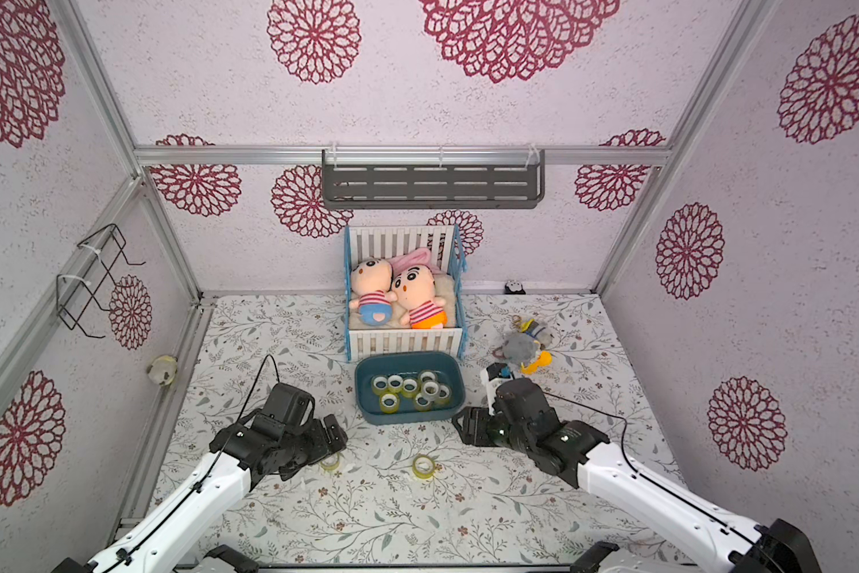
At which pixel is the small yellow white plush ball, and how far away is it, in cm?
(163, 368), 104.7 cm
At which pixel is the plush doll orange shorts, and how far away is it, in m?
(414, 291), 1.041 m
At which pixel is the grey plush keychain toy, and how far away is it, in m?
(517, 346), 1.036 m
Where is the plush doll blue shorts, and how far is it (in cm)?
(372, 283), 108.2 cm
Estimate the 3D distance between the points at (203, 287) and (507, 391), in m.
0.98
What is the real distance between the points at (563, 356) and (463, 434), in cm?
48.8
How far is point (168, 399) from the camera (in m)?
1.04
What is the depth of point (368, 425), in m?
0.97
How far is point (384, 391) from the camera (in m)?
1.02
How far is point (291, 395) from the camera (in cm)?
63.4
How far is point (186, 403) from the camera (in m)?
1.01
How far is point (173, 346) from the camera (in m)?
1.19
